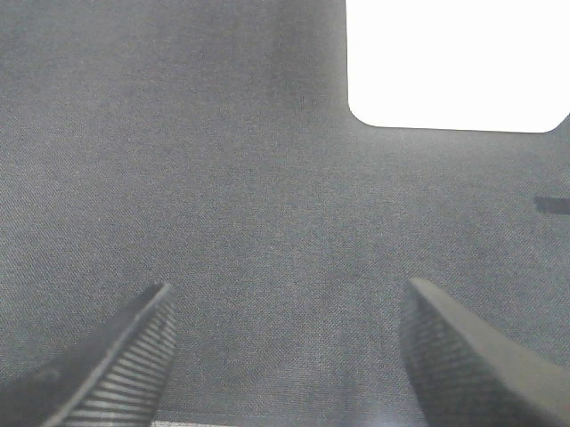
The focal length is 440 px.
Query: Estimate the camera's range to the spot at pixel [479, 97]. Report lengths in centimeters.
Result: approx. 41.2 cm
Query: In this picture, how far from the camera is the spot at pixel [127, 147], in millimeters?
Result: approx. 450 mm
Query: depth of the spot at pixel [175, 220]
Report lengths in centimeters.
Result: approx. 40.4 cm
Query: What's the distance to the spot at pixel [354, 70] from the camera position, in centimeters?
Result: approx. 41.1 cm
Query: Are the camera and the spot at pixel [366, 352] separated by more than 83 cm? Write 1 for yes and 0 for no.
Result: 0
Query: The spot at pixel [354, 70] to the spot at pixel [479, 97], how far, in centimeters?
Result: approx. 11.7 cm
